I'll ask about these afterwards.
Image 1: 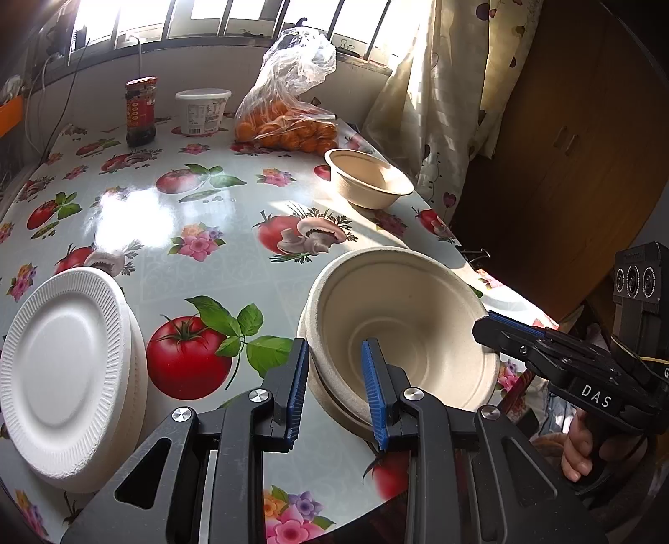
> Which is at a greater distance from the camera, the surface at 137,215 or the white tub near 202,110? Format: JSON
{"result": "white tub near 202,110"}
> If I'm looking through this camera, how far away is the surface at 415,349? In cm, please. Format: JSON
{"result_cm": 18.9}
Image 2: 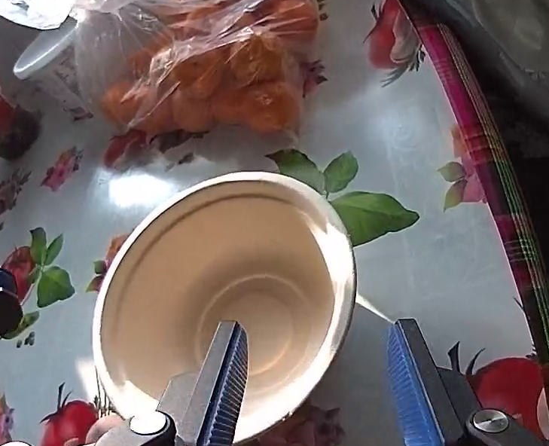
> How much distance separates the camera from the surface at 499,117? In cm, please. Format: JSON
{"result_cm": 39.2}
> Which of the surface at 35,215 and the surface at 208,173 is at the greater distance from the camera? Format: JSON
{"result": "surface at 35,215"}
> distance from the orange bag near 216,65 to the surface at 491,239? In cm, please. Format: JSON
{"result_cm": 20.5}
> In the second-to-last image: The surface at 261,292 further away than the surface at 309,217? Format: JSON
{"result": false}
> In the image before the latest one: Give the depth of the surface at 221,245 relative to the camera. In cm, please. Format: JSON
{"result_cm": 23.9}
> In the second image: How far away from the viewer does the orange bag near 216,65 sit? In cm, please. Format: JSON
{"result_cm": 29.5}
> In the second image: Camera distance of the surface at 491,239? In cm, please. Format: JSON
{"result_cm": 19.5}
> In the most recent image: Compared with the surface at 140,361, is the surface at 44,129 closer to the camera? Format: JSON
{"result": false}
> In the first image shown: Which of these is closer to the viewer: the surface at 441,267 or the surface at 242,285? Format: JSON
{"result": "surface at 441,267"}
